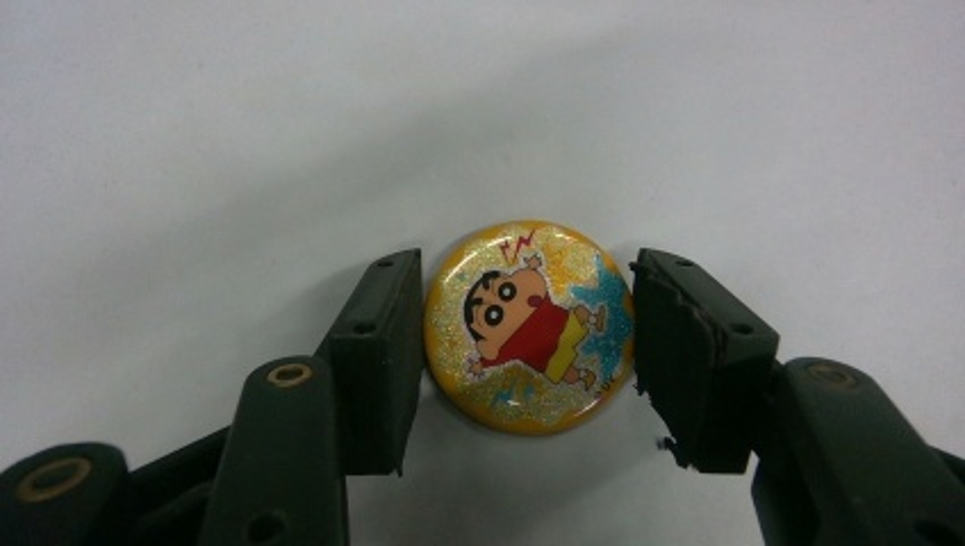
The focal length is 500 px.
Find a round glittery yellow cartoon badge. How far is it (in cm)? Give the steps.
Pixel: (531, 303)
Endpoints: (426, 327), (631, 327)
Apparent size = 631 - 426 = 205 px
Physical size ≈ 3.7 cm
Distance from the camera = focal length × physical size / apparent size = 500 × 3.7 / 205 = 9.0 cm
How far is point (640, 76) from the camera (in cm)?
12.1
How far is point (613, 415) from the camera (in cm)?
10.2
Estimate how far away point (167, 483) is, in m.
0.06
